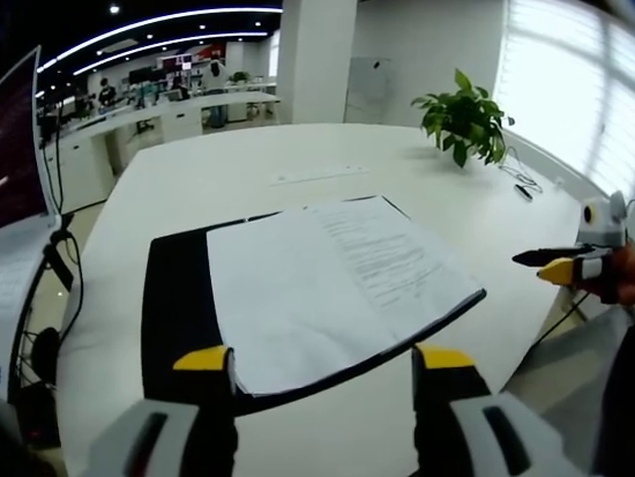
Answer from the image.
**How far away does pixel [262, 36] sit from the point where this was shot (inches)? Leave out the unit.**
214.0

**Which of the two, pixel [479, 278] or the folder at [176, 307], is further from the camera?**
pixel [479, 278]

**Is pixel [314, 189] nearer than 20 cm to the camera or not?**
No

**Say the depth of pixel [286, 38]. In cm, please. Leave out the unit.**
220.0

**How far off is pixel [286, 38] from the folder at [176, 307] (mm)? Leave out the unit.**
3172

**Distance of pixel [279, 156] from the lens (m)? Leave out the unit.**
0.710

